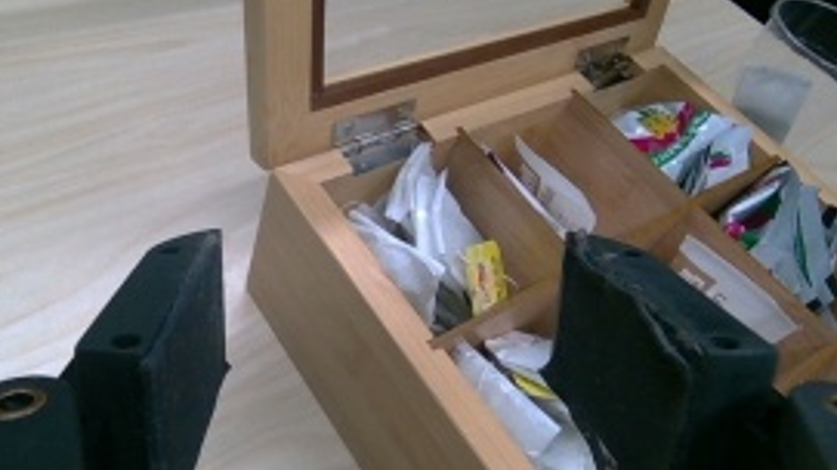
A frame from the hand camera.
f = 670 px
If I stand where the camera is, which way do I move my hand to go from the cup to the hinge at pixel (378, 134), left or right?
Left.
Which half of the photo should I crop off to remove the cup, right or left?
Right.
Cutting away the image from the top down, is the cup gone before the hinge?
Yes.
